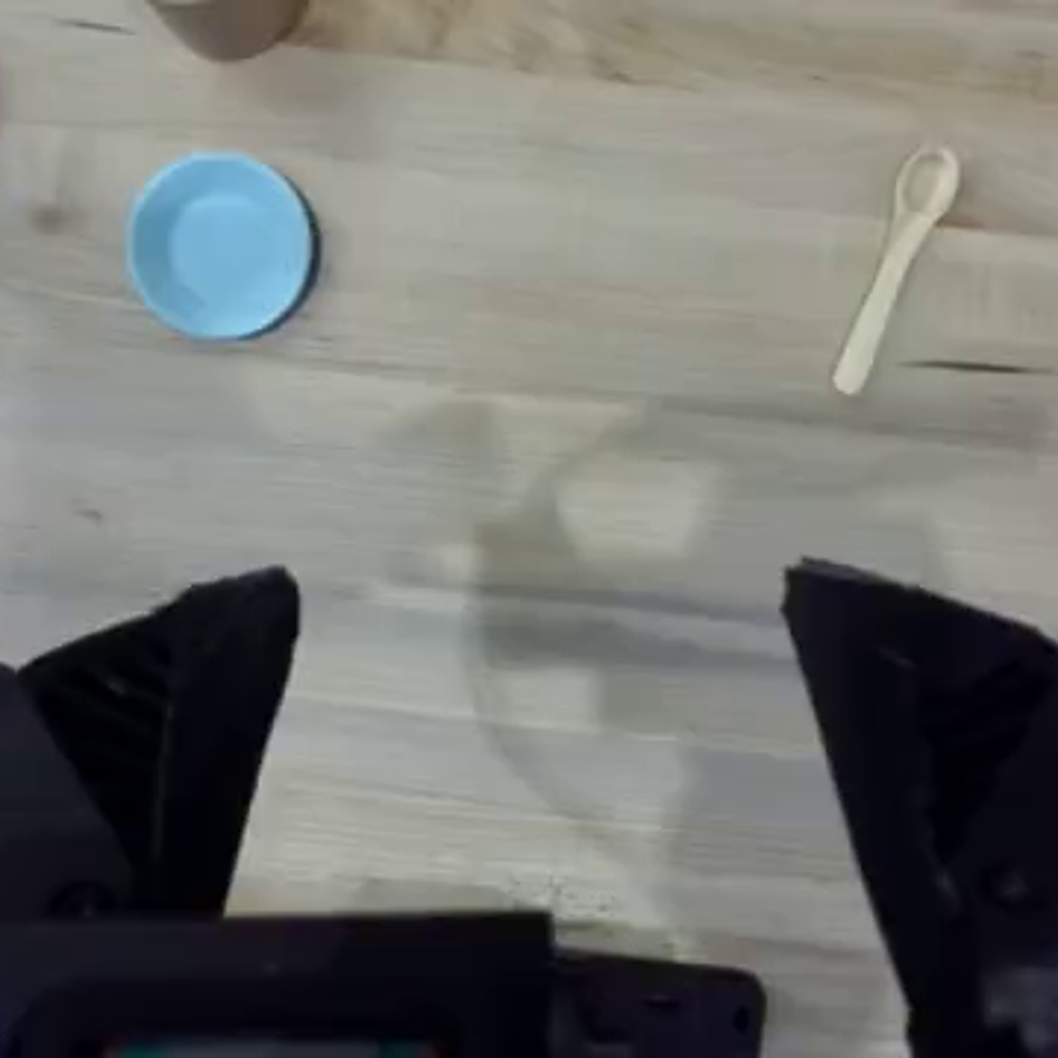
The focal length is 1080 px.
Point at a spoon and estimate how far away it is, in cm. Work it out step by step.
Location: (927, 174)
Endpoints: (858, 392), (939, 147)
Span in the image = √((939 - 858)² + (392 - 147)²) = 258 px
True span ≈ 11.0 cm
Depth = focal length · true span / span in the image = 1080 · 11.0 / 258 = 46.0 cm
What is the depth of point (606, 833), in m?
0.48
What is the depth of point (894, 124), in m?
0.46
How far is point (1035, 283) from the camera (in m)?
0.46
